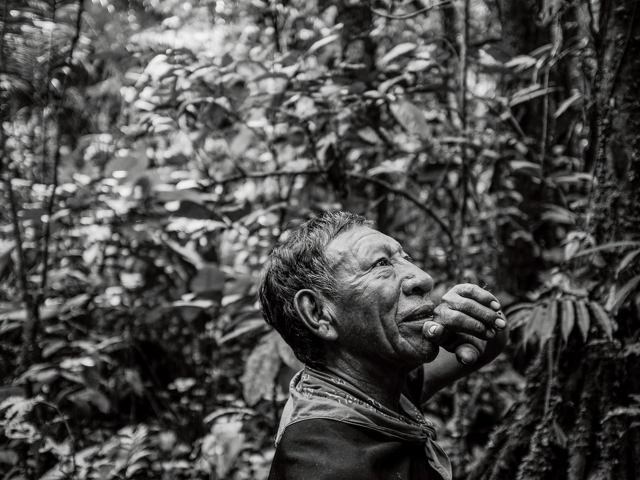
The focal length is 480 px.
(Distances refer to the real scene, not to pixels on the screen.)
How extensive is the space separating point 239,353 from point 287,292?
8.76 ft

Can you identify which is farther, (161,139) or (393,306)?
(161,139)

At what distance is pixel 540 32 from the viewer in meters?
3.43

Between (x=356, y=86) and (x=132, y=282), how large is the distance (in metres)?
2.12

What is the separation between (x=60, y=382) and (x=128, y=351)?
672 mm

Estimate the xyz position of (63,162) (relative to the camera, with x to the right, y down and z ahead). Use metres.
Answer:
(-1.83, -0.55, 3.44)

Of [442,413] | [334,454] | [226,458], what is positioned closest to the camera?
[334,454]

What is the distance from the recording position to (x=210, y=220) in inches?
110

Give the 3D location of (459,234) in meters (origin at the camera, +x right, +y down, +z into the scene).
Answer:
(0.74, -0.03, 2.56)

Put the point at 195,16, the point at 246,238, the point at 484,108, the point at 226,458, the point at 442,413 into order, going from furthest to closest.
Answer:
the point at 195,16
the point at 484,108
the point at 442,413
the point at 246,238
the point at 226,458

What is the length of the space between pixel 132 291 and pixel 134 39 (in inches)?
119

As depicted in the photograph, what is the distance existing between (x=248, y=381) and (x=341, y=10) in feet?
8.48

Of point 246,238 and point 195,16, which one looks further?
point 195,16

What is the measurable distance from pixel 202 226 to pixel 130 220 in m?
0.51

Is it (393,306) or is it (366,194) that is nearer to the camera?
(393,306)

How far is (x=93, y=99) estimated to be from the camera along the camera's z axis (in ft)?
17.8

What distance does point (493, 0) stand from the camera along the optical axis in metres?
4.28

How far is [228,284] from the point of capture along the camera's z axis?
2.56 meters

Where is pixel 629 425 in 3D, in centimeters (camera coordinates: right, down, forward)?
(98, 59, 155)

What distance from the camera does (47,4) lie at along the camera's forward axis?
8.62 feet

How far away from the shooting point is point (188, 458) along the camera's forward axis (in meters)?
3.16

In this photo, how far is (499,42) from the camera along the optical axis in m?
2.84

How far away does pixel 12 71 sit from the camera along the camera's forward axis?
2.73 meters
